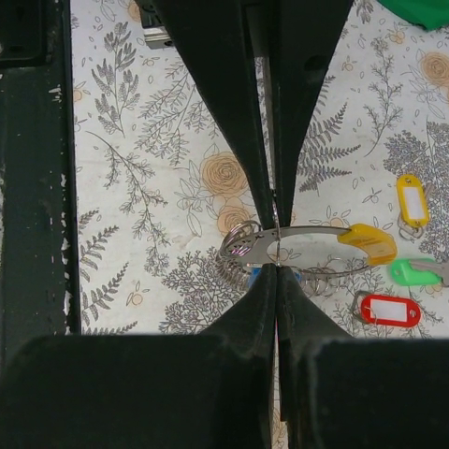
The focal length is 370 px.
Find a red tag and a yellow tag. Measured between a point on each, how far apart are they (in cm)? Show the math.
Red tag: at (399, 312), depth ≈ 28.0 cm
Yellow tag: at (412, 198), depth ≈ 30.6 cm
Gap in the image plane ≈ 9.2 cm
Depth gap = 30.6 − 28.0 = 2.6 cm
Total distance = √(gap in the image plane² + depth gap²) = √(9.2² + 2.6²) = 9.6 cm
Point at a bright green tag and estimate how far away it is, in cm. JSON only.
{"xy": [403, 275], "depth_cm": 28.1}
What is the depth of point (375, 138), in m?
0.32
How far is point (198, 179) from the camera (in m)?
0.29
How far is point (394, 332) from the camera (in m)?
0.28
